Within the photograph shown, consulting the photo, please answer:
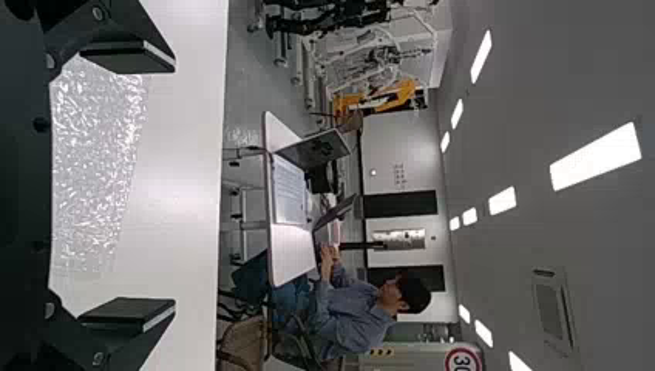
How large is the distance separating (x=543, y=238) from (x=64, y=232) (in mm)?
4116

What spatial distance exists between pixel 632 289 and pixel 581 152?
109.3 cm

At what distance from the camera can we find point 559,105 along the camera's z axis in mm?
3109

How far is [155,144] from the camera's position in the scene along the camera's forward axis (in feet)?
1.403

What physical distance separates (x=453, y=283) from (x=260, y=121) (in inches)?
233.22

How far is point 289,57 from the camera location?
3.930 metres

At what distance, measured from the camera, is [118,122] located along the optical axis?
0.337 m

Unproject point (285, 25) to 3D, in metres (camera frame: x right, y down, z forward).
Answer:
(-0.453, -1.527, 3.215)

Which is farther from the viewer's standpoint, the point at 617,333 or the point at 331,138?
the point at 617,333

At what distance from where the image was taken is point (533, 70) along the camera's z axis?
3.590 m

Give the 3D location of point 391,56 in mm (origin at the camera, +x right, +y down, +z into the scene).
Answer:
(767, -1647, 4314)

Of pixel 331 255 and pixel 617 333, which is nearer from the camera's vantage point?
pixel 331 255

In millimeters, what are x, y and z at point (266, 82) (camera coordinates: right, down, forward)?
(-611, -945, 3122)

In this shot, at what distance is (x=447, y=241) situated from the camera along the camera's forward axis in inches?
281.97

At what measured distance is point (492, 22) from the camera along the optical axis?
183.99 inches

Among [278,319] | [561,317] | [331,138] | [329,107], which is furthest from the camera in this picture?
[329,107]

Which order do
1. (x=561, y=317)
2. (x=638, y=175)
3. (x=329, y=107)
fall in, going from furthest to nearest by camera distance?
(x=329, y=107), (x=561, y=317), (x=638, y=175)

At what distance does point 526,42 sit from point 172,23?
4250 millimetres

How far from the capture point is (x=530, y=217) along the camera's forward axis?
12.511 feet

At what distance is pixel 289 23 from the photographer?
3.201 meters

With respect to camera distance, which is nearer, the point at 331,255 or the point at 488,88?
the point at 331,255

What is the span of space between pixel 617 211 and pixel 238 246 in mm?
2703

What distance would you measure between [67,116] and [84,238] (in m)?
0.107
